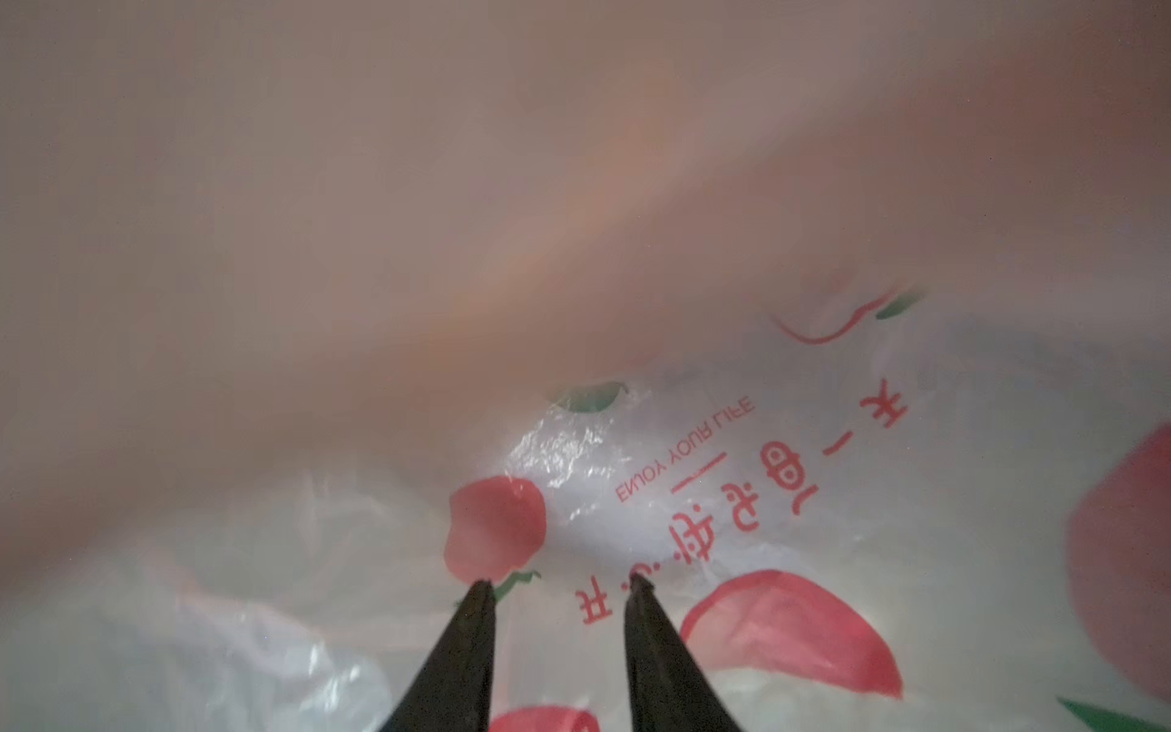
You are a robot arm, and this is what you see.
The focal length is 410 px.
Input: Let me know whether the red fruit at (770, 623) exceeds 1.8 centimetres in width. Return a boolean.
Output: True
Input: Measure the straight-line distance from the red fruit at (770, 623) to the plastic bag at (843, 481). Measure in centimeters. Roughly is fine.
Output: 6 centimetres
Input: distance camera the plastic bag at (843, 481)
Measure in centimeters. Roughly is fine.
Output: 15 centimetres
